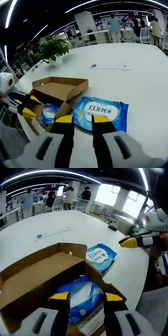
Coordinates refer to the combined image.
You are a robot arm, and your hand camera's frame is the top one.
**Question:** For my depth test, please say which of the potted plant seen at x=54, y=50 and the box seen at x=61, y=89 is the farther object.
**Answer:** potted plant

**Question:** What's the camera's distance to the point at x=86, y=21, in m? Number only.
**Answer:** 3.978

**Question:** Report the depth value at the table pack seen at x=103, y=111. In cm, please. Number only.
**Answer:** 21.0

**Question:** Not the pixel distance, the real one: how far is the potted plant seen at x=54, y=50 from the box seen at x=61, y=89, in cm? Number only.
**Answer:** 47.2

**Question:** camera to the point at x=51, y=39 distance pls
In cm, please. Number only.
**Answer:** 495.9

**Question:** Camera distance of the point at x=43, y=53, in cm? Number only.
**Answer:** 57.9

